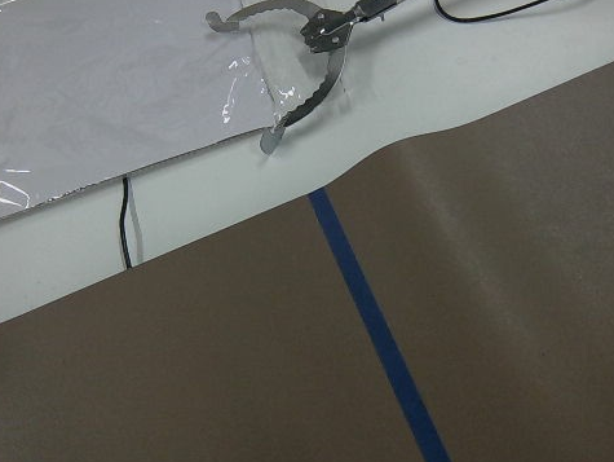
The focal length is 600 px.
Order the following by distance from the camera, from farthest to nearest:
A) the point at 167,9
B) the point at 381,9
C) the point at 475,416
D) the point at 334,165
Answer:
the point at 167,9 > the point at 381,9 > the point at 334,165 > the point at 475,416

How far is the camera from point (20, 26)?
65.2 cm

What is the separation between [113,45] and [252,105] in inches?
7.00

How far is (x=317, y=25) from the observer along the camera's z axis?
1.738ft

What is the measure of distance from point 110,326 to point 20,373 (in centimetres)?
5.3

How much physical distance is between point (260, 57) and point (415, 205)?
0.968 feet

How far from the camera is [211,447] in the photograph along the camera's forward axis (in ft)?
0.92

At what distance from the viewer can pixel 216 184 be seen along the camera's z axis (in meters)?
0.50

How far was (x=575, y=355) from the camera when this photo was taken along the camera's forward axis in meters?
0.26

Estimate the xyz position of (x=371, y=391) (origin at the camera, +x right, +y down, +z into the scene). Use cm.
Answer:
(3.0, 7.4, 27.7)

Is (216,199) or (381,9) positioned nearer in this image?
(216,199)

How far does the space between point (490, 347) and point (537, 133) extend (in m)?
0.13

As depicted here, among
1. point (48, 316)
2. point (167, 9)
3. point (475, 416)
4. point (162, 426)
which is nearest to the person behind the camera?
point (475, 416)

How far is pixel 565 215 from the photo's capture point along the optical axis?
0.980 ft

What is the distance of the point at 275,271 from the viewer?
12.61 inches

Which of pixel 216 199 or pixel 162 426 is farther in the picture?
pixel 216 199

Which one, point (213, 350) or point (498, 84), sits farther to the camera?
point (498, 84)

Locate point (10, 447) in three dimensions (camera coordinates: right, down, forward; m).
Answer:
(-0.147, 0.108, 0.305)

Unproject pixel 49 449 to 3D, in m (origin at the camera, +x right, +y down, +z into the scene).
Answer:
(-0.126, 0.107, 0.300)

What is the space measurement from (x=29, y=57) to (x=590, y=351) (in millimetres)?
588

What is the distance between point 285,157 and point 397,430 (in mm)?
280

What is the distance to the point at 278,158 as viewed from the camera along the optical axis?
1.626 ft

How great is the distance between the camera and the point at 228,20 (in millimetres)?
584
